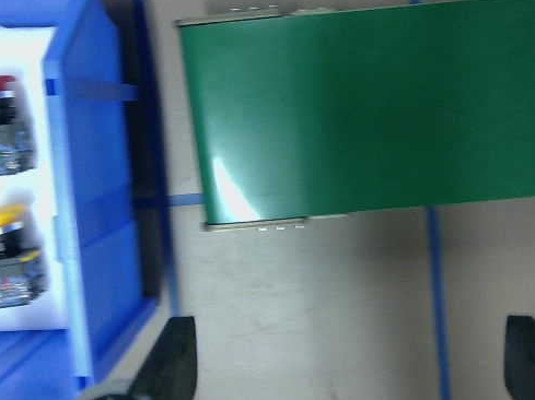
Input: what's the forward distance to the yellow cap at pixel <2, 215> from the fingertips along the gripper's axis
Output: I'd say 9.3 in.
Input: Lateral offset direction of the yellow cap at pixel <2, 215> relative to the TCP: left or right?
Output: Left, no doubt.
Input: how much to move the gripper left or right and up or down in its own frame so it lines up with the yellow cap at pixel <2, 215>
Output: Go 10.3 in left and 1.0 in down.
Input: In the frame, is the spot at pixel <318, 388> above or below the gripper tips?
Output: The spot at pixel <318, 388> appears below the gripper tips in the frame.
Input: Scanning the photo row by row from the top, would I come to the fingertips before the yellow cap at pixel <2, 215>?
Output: No.
